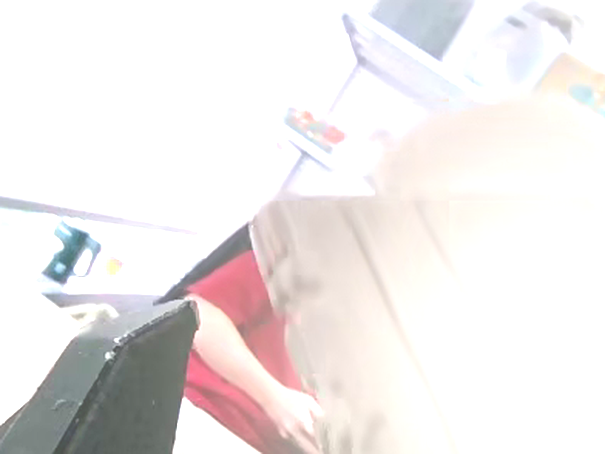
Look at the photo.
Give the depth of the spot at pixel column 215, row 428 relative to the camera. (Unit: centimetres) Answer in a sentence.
The distance between the lens and the spot at pixel column 215, row 428 is 77.4 cm.
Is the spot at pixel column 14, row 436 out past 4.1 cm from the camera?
yes
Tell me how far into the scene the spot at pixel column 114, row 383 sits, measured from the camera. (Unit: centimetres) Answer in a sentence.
Measured from the camera, the spot at pixel column 114, row 383 is 7.3 cm away.
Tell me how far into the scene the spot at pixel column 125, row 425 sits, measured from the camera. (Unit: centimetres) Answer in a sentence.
The range from the camera to the spot at pixel column 125, row 425 is 7.5 cm.
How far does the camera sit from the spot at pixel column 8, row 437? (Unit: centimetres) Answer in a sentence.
The range from the camera to the spot at pixel column 8, row 437 is 6.6 cm.
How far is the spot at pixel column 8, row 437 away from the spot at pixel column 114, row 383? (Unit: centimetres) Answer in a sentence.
The vector from the spot at pixel column 8, row 437 to the spot at pixel column 114, row 383 has a length of 1.2 cm.
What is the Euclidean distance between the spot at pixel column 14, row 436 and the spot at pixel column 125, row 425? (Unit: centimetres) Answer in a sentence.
The distance of the spot at pixel column 14, row 436 from the spot at pixel column 125, row 425 is about 1.3 cm.
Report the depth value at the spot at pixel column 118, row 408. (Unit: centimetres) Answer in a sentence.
The depth of the spot at pixel column 118, row 408 is 7.3 cm.
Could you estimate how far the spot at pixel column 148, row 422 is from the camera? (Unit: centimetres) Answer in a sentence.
The spot at pixel column 148, row 422 appears at a camera distance of 8.2 cm.
